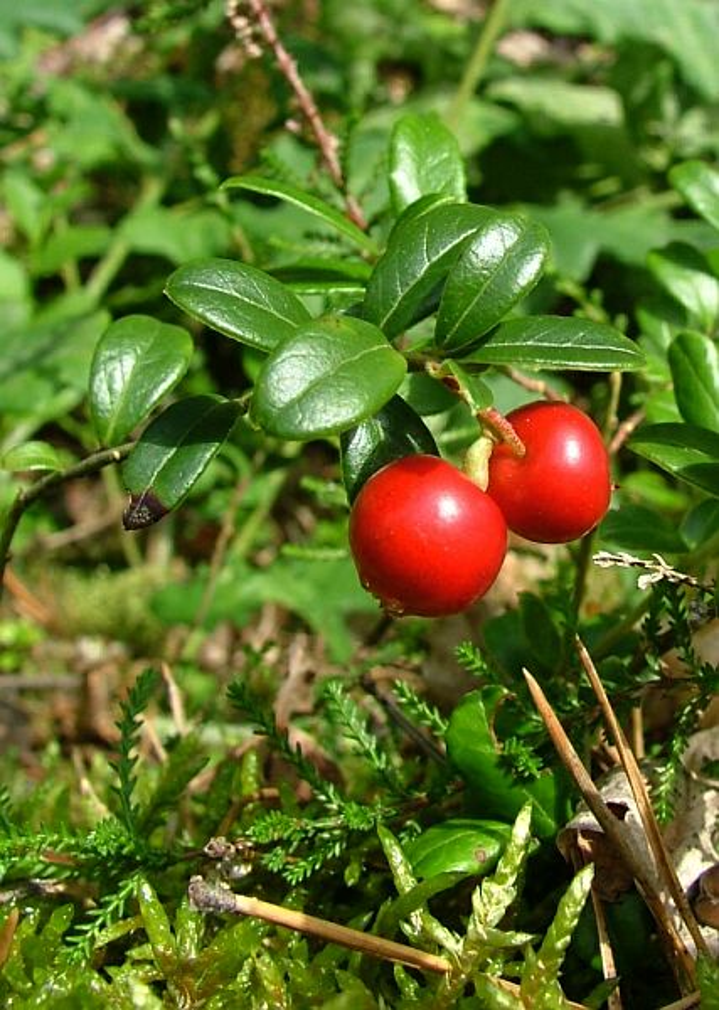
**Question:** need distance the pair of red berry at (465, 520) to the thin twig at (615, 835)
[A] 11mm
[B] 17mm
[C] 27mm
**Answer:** C

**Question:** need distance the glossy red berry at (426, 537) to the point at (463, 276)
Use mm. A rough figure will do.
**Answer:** 18mm

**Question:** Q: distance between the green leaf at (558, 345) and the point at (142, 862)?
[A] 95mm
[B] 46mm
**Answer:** B

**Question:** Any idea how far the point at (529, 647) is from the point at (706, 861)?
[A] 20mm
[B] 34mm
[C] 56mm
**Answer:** A

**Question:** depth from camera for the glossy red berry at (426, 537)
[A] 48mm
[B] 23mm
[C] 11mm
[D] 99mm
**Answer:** D

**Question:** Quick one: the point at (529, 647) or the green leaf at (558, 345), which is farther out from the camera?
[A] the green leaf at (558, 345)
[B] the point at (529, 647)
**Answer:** B

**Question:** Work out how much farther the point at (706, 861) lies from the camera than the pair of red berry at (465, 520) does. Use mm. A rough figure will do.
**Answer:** 22mm

